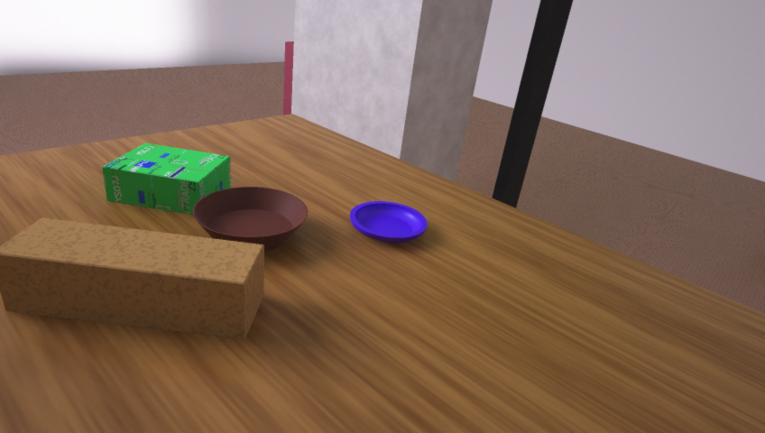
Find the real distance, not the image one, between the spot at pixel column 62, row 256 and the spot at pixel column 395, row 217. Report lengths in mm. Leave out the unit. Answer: 270
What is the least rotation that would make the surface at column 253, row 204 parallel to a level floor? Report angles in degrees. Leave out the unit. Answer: 55
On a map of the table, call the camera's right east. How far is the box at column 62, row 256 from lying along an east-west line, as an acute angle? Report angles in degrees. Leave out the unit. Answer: 2
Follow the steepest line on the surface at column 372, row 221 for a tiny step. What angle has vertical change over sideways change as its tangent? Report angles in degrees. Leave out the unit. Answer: 1
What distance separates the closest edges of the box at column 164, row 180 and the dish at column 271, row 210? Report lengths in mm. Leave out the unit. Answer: 7
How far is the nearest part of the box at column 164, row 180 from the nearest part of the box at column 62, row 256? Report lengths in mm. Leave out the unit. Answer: 101
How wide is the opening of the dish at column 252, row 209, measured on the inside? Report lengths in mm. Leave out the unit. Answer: 89
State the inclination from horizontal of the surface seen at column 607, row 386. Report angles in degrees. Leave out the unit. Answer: 0
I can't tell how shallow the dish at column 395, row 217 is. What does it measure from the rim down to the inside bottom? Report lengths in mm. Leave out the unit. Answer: 9
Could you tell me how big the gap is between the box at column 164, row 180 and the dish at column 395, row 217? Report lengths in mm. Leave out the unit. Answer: 126
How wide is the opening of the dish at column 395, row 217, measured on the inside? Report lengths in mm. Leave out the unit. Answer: 61
